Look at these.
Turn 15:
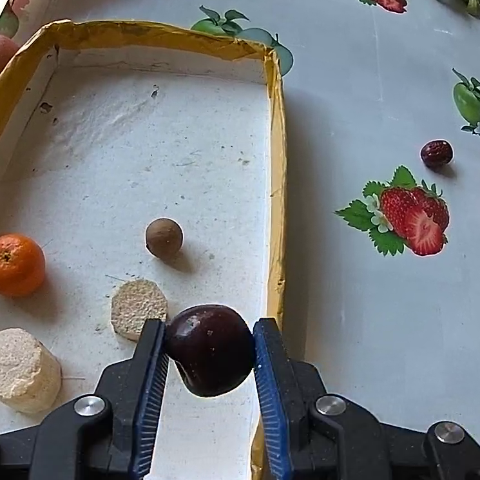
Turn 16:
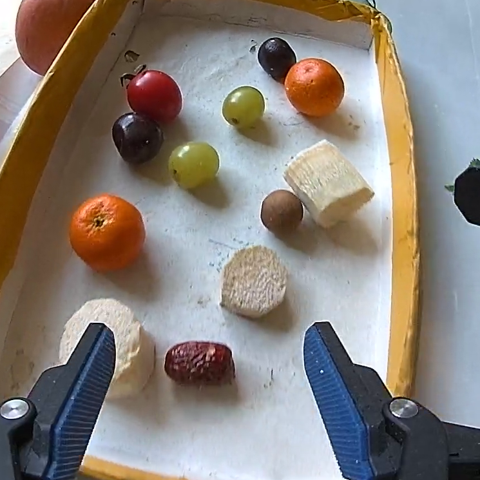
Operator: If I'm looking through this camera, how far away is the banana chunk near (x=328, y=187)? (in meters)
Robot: 0.178
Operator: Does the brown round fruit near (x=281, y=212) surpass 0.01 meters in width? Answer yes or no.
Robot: Yes.
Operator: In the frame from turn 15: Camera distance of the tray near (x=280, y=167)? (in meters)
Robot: 0.221
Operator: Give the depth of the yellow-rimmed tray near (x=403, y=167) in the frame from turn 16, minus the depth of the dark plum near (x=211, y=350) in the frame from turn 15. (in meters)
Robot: 0.075
